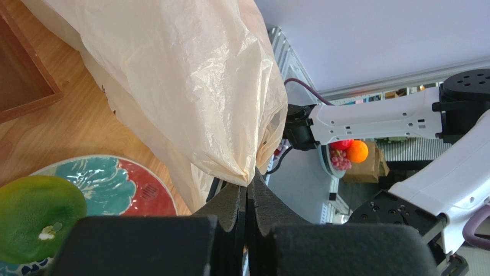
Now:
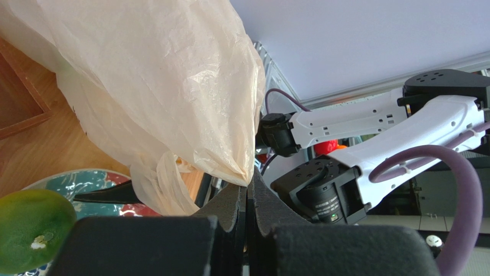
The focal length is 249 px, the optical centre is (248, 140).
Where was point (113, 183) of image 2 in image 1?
[125, 171]
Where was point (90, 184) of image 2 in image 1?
[101, 171]
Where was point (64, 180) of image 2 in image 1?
[74, 166]
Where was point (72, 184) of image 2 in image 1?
[83, 170]
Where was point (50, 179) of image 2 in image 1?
[60, 165]
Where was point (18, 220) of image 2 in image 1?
[26, 209]
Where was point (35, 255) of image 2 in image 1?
[43, 246]
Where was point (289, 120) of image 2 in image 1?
[309, 116]
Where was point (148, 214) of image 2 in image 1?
[160, 204]
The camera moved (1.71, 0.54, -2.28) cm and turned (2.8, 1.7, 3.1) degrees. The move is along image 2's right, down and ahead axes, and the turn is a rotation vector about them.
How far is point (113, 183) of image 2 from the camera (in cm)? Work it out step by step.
Match in image 1: (125, 171)
Lens distortion: small
With the camera's turn undone = (125, 171) rotated by (-2.8, -1.7, -3.1) degrees = (117, 191)
Disparity in y = 191 - 183 = 8 px, too small to triangulate
Estimated depth ≈ 32.6 cm
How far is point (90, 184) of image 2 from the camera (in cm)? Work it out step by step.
Match in image 1: (101, 171)
Lens distortion: small
With the camera's turn undone = (101, 171) rotated by (-2.8, -1.7, -3.1) degrees = (92, 192)
Disparity in y = 192 - 184 = 8 px, too small to triangulate
Estimated depth ≈ 30.5 cm
